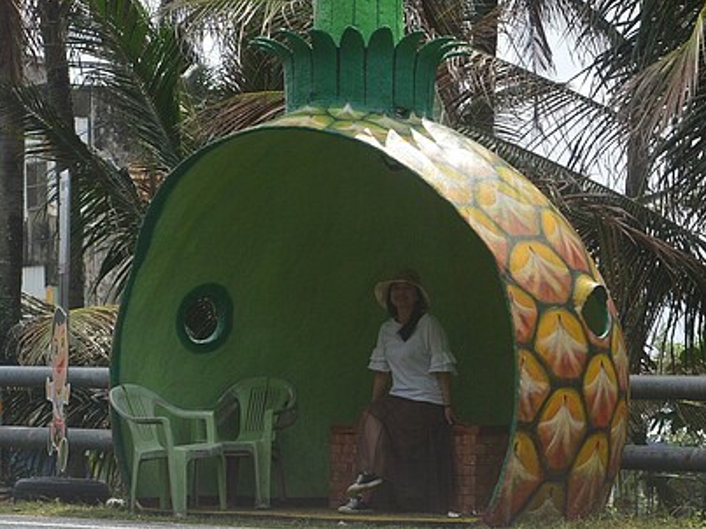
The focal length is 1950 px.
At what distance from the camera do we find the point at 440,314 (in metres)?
13.2

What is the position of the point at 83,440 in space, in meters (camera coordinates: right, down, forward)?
(-1.82, 1.18, 13.08)

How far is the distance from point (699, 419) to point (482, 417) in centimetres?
492

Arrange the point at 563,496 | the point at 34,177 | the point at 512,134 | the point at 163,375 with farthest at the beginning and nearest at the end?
the point at 34,177
the point at 512,134
the point at 163,375
the point at 563,496

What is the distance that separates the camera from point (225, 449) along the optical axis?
12094 mm

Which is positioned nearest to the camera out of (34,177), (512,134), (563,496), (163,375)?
(563,496)

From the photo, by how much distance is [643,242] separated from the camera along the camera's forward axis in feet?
50.4

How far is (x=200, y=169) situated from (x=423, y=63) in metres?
1.64

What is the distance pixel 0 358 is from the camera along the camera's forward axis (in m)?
20.3

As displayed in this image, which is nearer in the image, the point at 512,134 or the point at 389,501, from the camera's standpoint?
the point at 389,501

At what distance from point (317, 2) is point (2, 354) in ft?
30.9

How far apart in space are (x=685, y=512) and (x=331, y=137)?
3492mm

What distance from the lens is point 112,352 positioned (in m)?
12.2

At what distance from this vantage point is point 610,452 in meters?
11.1

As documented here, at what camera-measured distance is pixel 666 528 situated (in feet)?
35.0

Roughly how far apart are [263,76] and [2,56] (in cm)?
300

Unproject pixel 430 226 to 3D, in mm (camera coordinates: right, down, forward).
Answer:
(527, -258, 13315)

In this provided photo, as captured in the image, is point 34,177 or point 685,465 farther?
point 34,177

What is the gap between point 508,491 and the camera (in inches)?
409

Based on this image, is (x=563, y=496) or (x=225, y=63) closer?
(x=563, y=496)

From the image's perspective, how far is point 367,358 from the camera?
13652mm

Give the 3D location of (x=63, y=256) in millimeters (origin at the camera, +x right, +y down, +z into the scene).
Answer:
(-1780, -48, 11954)

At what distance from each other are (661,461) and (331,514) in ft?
6.77
